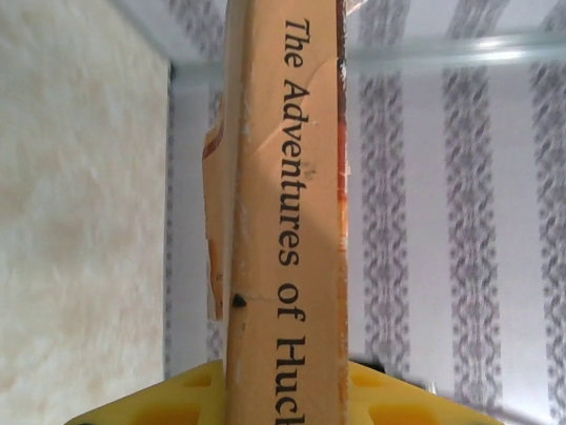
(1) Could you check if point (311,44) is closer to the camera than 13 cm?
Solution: Yep
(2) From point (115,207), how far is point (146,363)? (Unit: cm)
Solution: 22.3 cm
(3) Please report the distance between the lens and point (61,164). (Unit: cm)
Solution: 41.0 cm
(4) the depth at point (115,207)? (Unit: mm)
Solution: 502 mm
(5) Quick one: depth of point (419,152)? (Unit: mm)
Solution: 682 mm
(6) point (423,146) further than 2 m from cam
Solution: Nope
